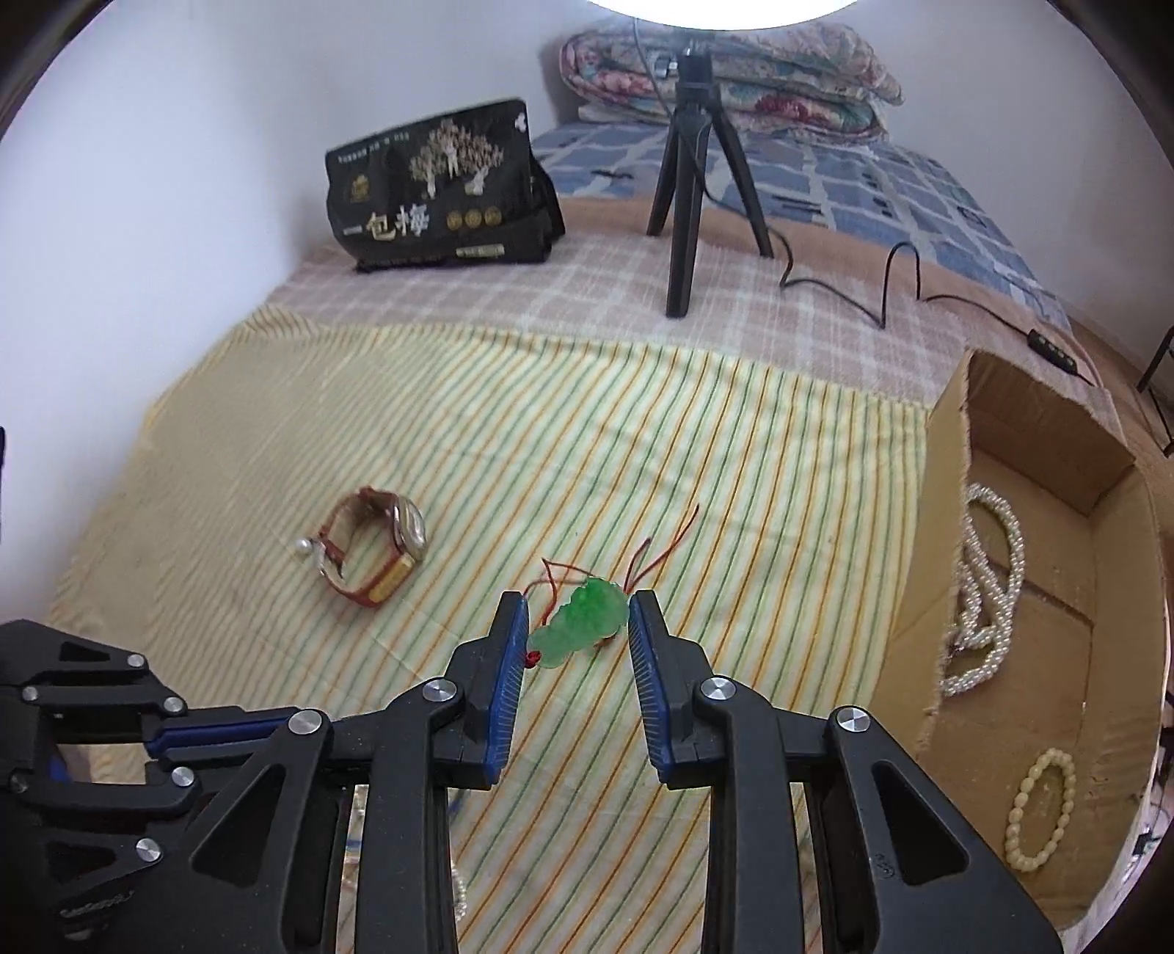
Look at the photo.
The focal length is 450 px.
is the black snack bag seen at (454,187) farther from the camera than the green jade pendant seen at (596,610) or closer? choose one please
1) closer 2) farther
2)
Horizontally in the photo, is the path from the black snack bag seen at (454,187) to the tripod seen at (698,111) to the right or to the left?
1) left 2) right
2)
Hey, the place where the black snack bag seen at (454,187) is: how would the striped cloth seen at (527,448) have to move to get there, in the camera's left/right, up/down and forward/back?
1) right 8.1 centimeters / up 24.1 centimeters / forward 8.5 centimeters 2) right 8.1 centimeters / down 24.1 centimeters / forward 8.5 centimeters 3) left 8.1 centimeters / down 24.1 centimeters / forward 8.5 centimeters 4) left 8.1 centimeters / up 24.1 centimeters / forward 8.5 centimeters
4)
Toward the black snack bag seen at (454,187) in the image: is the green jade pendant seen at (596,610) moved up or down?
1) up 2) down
1)
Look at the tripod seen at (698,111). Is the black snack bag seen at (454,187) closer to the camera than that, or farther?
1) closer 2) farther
2)
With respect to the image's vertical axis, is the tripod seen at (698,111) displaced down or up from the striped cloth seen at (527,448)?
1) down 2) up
2)
